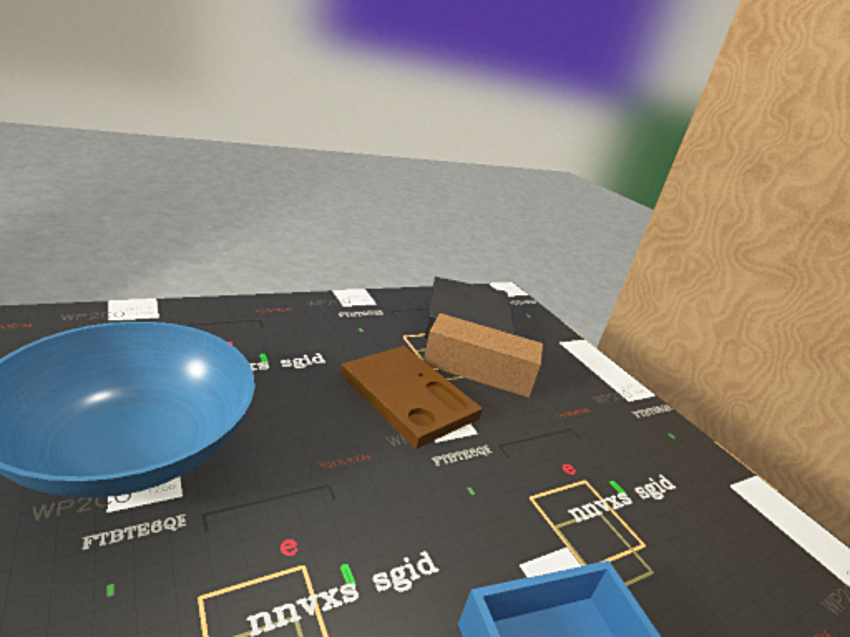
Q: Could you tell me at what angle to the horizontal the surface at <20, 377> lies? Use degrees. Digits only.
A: 64
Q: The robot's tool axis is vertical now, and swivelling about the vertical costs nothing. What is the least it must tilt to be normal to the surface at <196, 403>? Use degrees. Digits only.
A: 35
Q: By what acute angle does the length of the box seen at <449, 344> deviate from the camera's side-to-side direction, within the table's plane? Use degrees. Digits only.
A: 15
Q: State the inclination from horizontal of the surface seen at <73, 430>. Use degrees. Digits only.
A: 7
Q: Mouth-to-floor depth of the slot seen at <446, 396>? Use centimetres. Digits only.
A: 0.5
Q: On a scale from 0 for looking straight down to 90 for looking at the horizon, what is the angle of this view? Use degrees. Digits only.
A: 62
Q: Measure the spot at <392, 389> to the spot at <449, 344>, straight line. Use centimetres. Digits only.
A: 7.7
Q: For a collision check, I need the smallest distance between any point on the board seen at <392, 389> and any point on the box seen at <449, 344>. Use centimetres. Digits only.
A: 0.8
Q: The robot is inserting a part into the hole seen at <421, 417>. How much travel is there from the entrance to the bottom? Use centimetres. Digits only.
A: 0.6
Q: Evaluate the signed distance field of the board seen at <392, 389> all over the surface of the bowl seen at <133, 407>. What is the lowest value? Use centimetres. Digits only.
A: 9.9
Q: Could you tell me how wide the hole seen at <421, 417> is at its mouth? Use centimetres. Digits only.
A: 2.2
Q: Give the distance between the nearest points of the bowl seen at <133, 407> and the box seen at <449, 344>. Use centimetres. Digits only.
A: 17.4
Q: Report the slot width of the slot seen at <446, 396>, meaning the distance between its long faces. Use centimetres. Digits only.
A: 1.9
